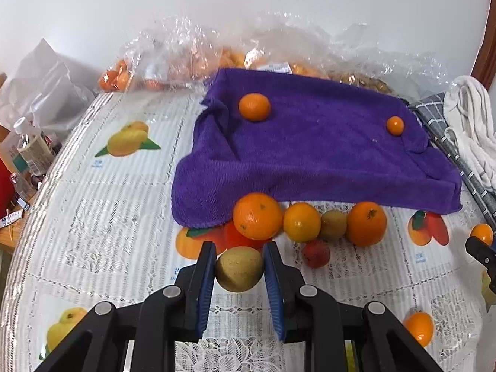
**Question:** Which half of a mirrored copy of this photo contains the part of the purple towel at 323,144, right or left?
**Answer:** Left.

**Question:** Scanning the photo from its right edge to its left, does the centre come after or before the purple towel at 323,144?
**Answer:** After.

